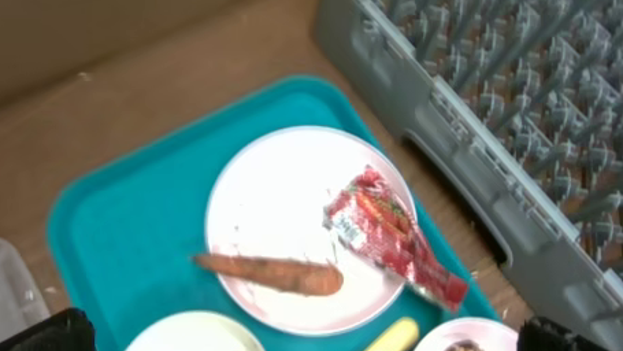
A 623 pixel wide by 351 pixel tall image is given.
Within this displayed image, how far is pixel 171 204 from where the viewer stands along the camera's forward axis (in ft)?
1.354

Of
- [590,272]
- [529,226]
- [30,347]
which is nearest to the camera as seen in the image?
[30,347]

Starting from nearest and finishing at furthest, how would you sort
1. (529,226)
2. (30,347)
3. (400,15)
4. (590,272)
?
(30,347) < (590,272) < (529,226) < (400,15)

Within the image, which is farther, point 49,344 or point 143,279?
point 143,279

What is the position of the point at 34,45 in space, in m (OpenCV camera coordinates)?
(-0.249, -0.117, 0.395)

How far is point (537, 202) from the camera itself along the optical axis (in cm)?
33.3

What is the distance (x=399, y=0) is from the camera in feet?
1.534

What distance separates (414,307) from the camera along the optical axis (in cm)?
39.3

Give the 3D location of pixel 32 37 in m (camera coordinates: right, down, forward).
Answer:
(-0.246, -0.121, 0.386)

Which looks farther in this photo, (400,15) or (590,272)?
(400,15)

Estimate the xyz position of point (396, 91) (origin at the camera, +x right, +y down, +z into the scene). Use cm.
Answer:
(7.9, -7.8, 41.5)

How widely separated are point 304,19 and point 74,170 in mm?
291

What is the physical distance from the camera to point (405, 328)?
381mm

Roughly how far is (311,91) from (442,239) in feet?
0.641

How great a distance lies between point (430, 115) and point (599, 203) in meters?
0.196

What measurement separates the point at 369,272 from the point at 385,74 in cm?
18.2

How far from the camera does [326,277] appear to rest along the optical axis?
0.369 meters

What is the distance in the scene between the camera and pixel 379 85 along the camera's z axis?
17.01 inches

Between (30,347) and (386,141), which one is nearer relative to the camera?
(30,347)

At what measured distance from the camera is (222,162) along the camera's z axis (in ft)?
1.418

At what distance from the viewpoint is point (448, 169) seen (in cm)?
40.8

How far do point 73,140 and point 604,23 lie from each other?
58.9 cm

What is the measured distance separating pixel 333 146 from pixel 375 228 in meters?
0.090
